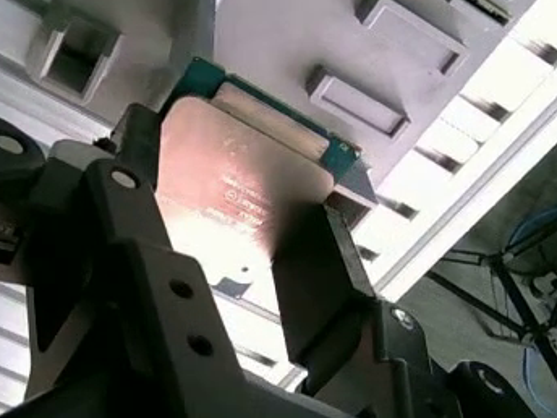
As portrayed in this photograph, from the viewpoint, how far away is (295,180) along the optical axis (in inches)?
5.87

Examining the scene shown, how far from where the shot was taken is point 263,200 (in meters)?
0.151

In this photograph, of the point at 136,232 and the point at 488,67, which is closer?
the point at 136,232

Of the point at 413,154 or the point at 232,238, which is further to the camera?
the point at 413,154

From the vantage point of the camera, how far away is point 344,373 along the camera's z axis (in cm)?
11.5

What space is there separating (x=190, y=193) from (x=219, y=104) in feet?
0.073

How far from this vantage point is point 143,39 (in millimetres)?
342

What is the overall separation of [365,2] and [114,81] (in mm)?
140

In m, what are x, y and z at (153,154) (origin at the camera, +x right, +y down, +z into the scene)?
(-0.025, -0.011, 0.124)

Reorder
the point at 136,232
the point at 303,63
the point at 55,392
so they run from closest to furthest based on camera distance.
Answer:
the point at 55,392, the point at 136,232, the point at 303,63

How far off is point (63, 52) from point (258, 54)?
0.341 ft

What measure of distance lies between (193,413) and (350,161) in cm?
9.2

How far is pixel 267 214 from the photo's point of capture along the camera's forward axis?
15.3 cm

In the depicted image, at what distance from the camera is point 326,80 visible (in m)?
0.351

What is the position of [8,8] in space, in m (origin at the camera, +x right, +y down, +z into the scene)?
(-0.145, -0.108, 0.332)

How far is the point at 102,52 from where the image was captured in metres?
0.309

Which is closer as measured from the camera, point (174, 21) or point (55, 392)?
point (55, 392)

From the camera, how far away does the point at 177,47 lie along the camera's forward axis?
0.298 metres

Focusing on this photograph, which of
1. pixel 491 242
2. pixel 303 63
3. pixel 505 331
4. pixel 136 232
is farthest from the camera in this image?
pixel 505 331

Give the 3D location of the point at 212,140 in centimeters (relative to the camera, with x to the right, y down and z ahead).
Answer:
(-1.4, -1.5, 14.1)

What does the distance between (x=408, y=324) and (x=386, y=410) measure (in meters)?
0.030

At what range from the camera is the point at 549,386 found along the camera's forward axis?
1.780 meters

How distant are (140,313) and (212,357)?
1.1cm
